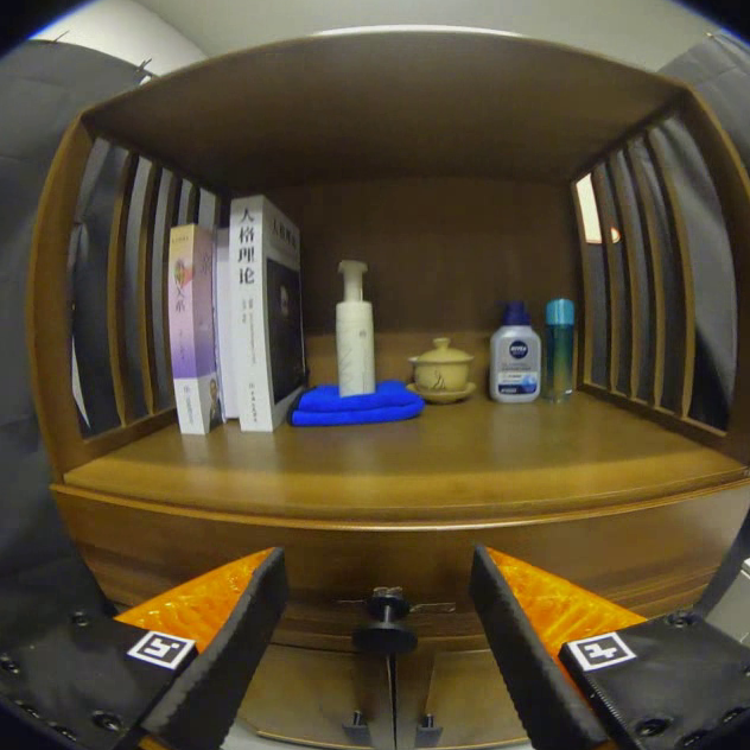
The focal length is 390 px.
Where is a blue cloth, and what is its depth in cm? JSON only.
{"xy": [355, 405], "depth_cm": 38.4}
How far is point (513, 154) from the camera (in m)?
0.37
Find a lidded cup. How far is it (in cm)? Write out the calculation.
Position in the image: (442, 370)
Edge pixels: (412, 372), (470, 369)
Size in the image = sqrt((470 - 412)**2 + (372 - 369)**2) = 58 px
Actual size ~ 6.8 cm
Distance from the camera = focal length * actual size / size in the image = 390 * 6.8 / 58 = 45.7 cm
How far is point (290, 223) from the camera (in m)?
0.42
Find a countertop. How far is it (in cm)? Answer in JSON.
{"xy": [438, 456], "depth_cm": 28.3}
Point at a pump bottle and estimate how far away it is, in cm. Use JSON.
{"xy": [355, 332], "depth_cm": 43.2}
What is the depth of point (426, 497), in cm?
21.6
